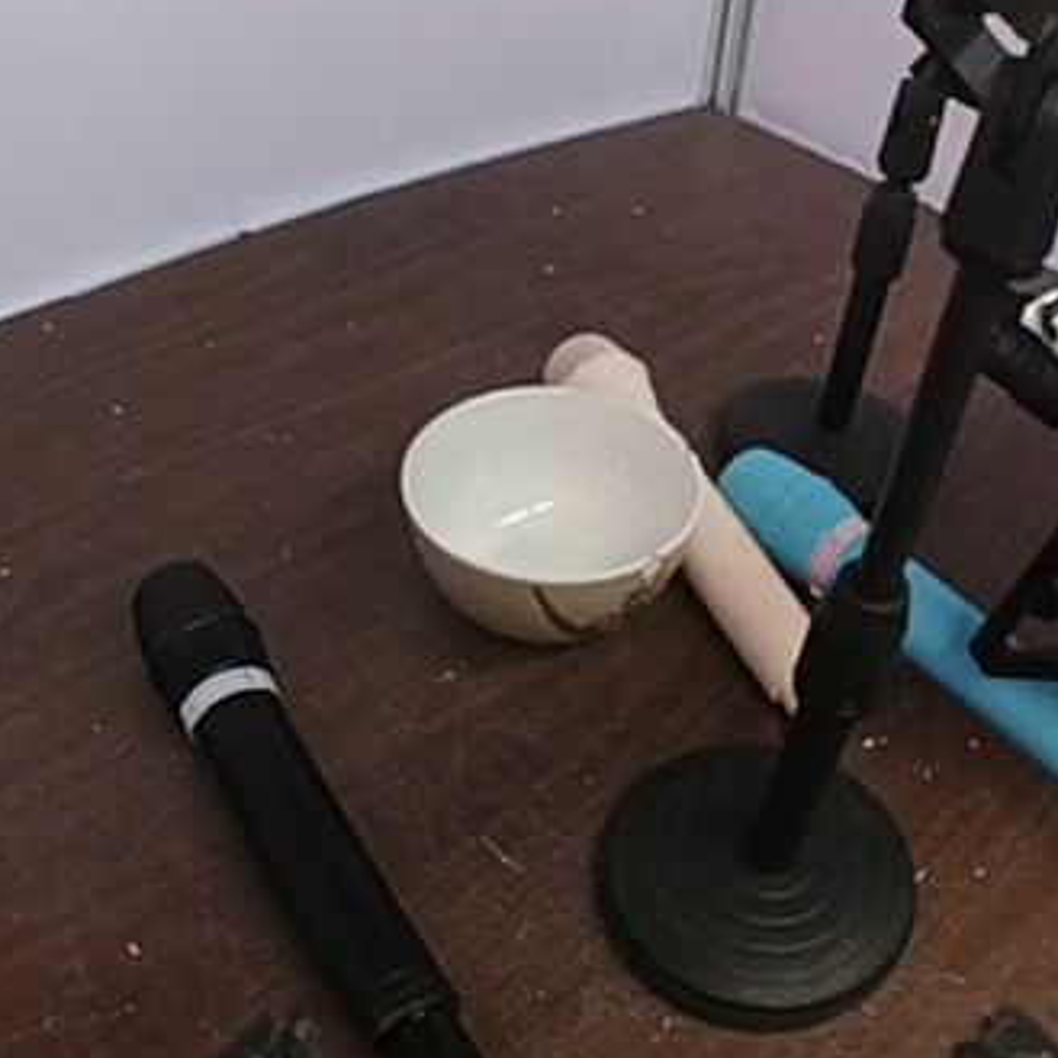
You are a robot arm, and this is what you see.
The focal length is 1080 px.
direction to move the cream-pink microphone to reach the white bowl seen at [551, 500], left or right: left
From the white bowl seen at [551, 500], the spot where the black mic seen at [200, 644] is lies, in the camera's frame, 0.118 meters to the left, 0.052 meters down and 0.102 meters back.
